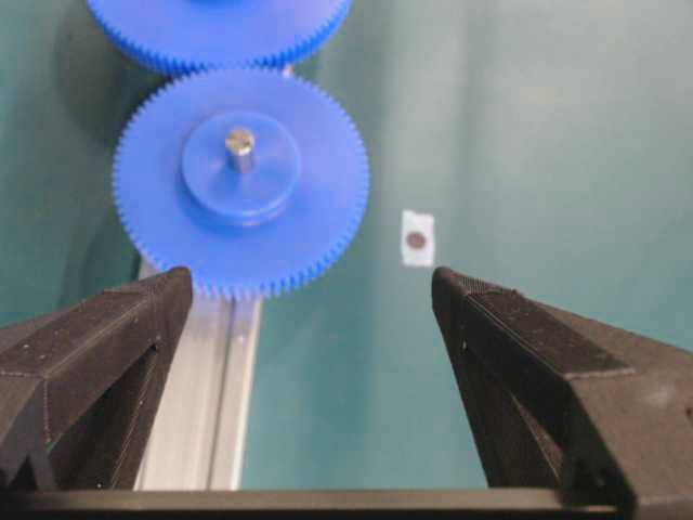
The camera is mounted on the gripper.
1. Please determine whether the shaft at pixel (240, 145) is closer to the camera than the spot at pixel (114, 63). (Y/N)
Y
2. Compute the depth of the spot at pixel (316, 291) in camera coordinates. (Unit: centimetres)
37.2 centimetres
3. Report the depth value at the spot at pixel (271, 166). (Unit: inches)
13.0 inches
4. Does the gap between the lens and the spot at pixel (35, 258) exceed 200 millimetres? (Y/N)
Y
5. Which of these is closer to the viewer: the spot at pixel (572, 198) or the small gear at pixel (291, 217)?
the small gear at pixel (291, 217)
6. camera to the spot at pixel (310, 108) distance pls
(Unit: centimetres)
35.1 centimetres
